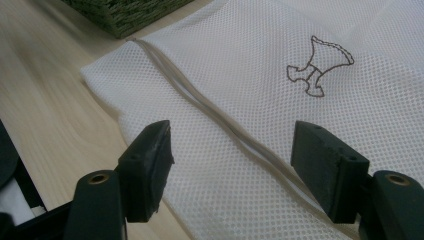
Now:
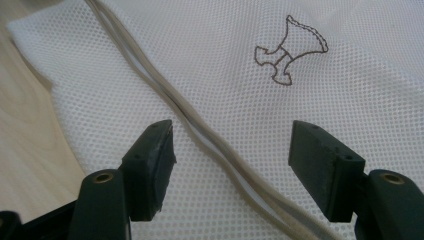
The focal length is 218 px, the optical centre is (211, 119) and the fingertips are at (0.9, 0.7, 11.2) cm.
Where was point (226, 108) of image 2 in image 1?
[268, 122]
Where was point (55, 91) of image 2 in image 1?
[123, 119]
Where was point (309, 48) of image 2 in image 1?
[336, 62]
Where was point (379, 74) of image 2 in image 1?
[408, 79]
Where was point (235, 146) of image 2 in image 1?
[281, 154]
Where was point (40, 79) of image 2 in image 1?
[108, 111]
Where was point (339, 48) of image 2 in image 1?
[364, 59]
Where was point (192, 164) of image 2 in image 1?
[244, 172]
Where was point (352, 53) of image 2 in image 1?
[378, 62]
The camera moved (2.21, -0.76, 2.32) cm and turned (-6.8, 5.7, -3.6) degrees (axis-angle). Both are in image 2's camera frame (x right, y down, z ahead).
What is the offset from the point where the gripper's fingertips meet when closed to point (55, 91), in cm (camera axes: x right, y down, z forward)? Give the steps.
In image 1: (123, 119)
Lens distortion: small
Without the rotation = (123, 119) rotated by (6.8, -5.7, 3.6) degrees = (97, 86)
Disparity in x = 97 - 55 = 42 px
Pixels from centre = 97 - 211 = -114 px
Depth = (focal length · move right - pixels from centre · move ahead) / disparity = (218 · 2.21 - (-114) · 2.32) / 42 = (481.78 - (-264.48)) / 42 = 746.26 / 42 = 17.8 cm
Right of the camera ≈ -12.9 cm
Down from the camera ≈ -2.3 cm
From the fingertips = (right, down, depth) - fingertips = (-12.9, -2.3, 17.8) - (0.9, 0.7, 11.2) = (-13.8, -3.0, 6.6) cm
Is that point where the fingertips would close? no
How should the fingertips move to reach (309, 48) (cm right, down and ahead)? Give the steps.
In image 1: (336, 62)
Lens distortion: small
Without the rotation = (336, 62) rotated by (6.8, -5.7, 3.6) degrees = (316, 44)
Disparity in x = 316 - 309 = 7 px, too small to triangulate
Depth ≈ 21.5 cm
Right of the camera = (x - centre x) · depth / focal length = (309 - 211) · 21.5 / 218 = 9.7 cm
Down from the camera = (y - centre y) · depth / focal length = (48 - 119) · 21.5 / 218 = -7.0 cm
From the fingertips = (right, down, depth) - fingertips = (9.7, -7.0, 21.5) - (0.9, 0.7, 11.2) = (8.8, -7.7, 10.3) cm
Is that point where the fingertips would close? no
